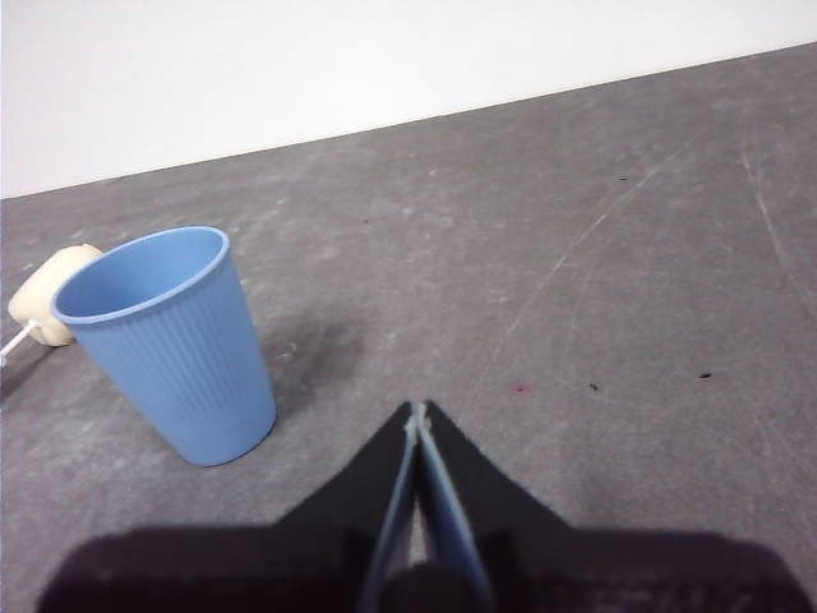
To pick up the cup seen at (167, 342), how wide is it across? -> 6.9 centimetres
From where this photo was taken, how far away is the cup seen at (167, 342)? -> 24.6 centimetres
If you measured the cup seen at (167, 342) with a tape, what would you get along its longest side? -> 12.2 centimetres
